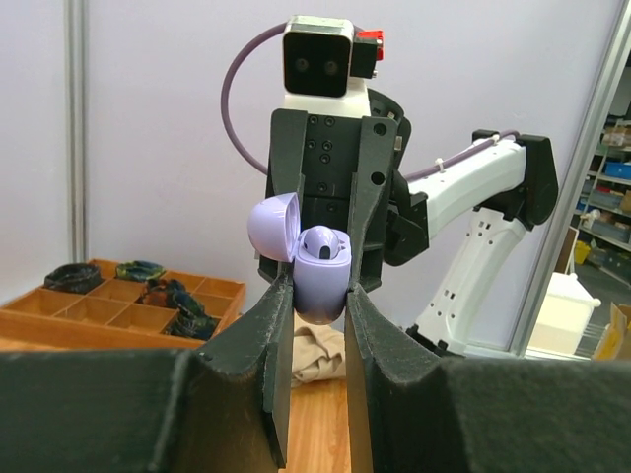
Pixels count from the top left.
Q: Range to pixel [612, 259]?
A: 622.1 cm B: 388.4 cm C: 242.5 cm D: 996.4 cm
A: B
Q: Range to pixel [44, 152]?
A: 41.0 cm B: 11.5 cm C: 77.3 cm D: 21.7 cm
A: C
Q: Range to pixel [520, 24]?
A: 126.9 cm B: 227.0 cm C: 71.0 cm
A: C
